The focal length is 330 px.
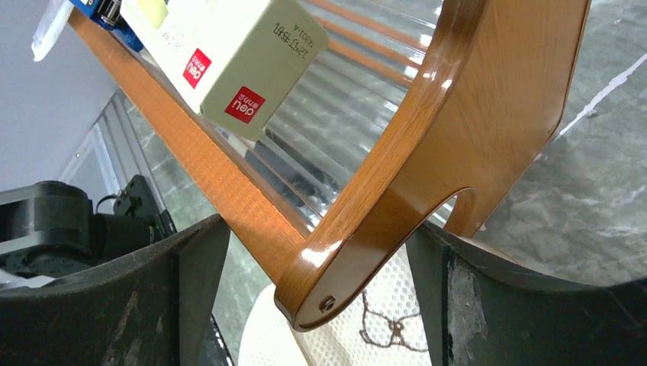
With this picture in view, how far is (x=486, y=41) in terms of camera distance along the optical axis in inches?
3.48

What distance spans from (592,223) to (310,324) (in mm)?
192

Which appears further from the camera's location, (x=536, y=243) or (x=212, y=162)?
(x=536, y=243)

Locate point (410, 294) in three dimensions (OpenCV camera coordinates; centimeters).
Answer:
(4.8, 6.7, 19.5)

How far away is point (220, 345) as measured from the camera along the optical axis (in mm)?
331

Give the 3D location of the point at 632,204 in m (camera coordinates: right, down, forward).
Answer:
(0.181, 0.014, 0.195)

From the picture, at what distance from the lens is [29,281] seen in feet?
0.994

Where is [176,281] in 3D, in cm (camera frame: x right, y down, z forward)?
(-4.6, 3.0, 9.9)

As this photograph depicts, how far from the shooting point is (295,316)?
0.102 meters

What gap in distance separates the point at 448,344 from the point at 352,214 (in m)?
0.048

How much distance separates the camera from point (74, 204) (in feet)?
1.057

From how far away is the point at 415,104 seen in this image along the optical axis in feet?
0.294

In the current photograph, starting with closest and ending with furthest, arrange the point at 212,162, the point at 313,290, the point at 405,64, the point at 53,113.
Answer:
the point at 313,290, the point at 212,162, the point at 405,64, the point at 53,113

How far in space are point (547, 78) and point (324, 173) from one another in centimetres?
18.6

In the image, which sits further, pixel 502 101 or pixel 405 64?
pixel 405 64

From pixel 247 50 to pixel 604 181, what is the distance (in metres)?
0.223

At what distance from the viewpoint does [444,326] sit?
0.328ft

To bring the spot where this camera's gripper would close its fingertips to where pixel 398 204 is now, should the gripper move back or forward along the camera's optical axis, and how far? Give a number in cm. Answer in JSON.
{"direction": "back", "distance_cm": 4.6}

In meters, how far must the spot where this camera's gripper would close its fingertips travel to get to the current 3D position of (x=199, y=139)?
0.065

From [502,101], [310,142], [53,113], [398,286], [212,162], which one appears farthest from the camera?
[53,113]

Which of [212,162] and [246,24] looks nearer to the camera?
[246,24]

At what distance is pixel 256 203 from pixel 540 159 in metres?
0.199

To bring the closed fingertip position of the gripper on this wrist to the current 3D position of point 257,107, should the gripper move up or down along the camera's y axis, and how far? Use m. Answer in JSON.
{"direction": "up", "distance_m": 0.049}

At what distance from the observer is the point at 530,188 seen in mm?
223

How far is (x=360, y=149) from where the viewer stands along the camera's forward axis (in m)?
0.286

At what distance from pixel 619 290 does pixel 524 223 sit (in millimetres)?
205

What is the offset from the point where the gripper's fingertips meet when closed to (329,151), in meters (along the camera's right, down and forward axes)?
(0.006, -0.046, 0.152)
